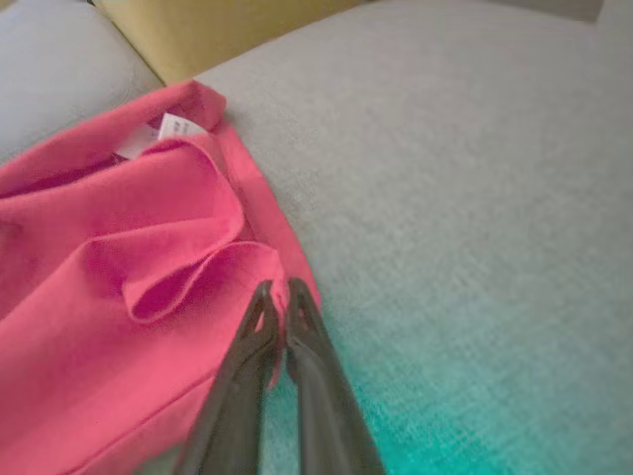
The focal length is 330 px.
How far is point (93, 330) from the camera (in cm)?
11.2
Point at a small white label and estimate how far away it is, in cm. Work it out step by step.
Location: (143, 136)
Endpoints: (121, 156), (153, 128)
Size in pixels = sqrt((153 - 121)**2 + (156 - 128)**2) = 43 px
True size ~ 2.2 cm
Depth = focal length * true size / size in pixels = 330 * 2.2 / 43 = 16.9 cm
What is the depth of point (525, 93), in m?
0.165
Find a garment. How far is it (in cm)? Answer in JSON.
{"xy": [53, 291], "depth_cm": 11.4}
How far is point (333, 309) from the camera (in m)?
0.119
